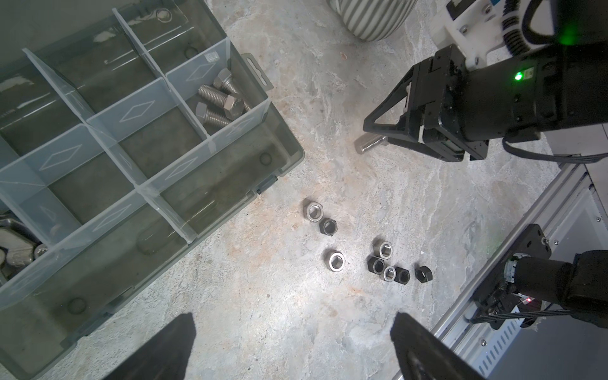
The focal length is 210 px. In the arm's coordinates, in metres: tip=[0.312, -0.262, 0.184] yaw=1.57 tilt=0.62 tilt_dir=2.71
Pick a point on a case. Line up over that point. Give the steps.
Case: pixel (286, 151)
Going straight down, the gripper lands at: (251, 258)
Offset right in the image ≈ 0.040 m
Offset up in the image ≈ 0.125 m
Image right, in the arm's axes = (cos(yaw), sin(yaw)) = (cos(1.57), sin(1.57)) = (0.001, 1.000)
Image up, in the arm's axes = (-sin(yaw), cos(yaw)) = (-1.000, 0.001)
Move = offset right · image right + offset up · image up = 0.040 · (0.001, 1.000) + 0.125 · (-1.000, 0.001) = (-0.125, 0.040) m
Target = tip + move = (0.312, -0.262) + (-0.125, 0.040) = (0.187, -0.222) m
Distance to move = √((-0.125)² + 0.040²) = 0.131 m
Lined up before moving (within 0.02 m)? 0.131 ≥ 0.02, so no
